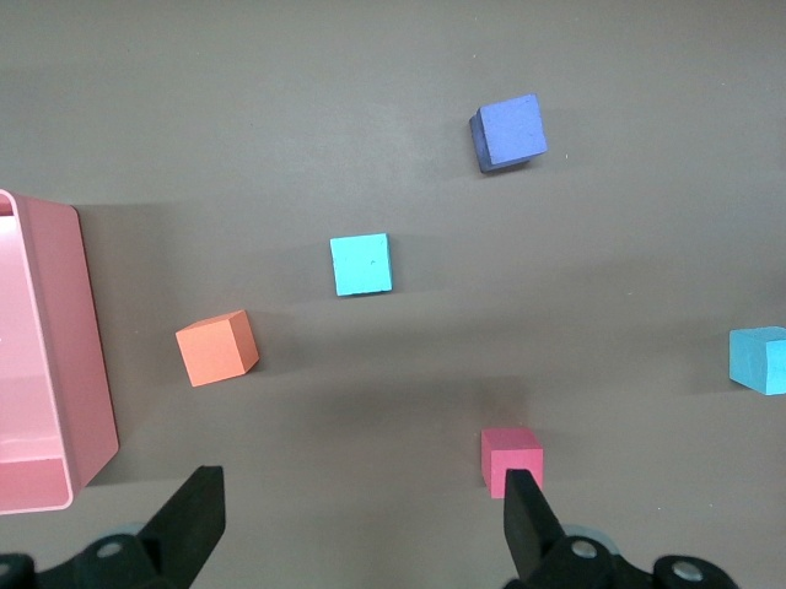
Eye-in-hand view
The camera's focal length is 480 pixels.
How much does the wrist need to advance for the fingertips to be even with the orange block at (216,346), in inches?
13.3 in

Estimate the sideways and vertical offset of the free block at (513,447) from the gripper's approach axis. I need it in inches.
5.6 in right, then 5.4 in down

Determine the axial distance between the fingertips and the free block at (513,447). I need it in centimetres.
36.4 cm

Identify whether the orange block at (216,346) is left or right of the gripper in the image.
Left

